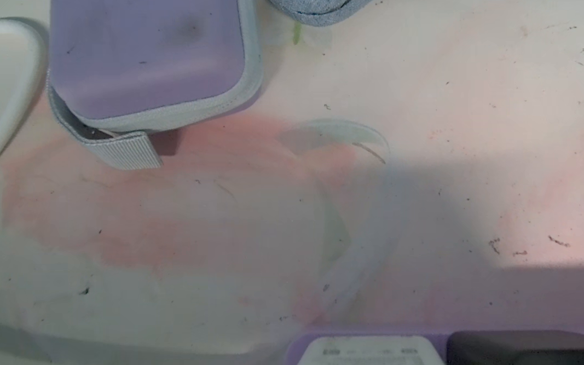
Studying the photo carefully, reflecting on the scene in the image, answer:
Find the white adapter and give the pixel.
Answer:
(363, 357)

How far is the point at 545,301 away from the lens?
0.142 meters

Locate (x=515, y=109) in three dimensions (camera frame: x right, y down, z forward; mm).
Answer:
(111, -34, 163)

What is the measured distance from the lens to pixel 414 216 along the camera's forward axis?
16.0 centimetres

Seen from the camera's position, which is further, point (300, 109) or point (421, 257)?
point (300, 109)

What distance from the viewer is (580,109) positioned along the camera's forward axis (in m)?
0.157

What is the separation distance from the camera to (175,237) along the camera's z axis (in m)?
0.176

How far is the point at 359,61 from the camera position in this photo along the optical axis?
18.2 centimetres

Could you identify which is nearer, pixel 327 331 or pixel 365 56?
pixel 327 331

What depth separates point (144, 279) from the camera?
17.4 centimetres

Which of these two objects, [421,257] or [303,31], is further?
[303,31]

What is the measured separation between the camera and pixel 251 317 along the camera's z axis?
16.3cm

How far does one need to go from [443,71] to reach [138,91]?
0.136 m

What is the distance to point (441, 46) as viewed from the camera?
0.177 meters

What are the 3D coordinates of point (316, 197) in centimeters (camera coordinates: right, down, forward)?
(1.2, 0.6, 17.0)

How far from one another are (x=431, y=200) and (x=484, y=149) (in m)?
0.036

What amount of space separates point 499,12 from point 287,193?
14.4 cm

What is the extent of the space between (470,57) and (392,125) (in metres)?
0.055
